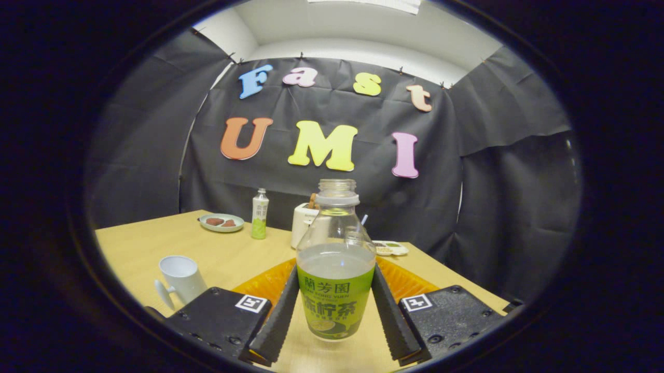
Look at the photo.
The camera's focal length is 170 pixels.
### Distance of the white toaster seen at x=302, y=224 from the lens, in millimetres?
~508 mm

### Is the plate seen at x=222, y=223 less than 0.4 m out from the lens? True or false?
False

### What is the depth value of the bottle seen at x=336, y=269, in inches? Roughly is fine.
~4 in

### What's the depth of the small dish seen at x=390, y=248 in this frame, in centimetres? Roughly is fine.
~60 cm

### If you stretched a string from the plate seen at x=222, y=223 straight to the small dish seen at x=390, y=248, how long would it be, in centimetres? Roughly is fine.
~71 cm

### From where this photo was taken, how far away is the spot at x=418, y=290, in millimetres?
~72 mm

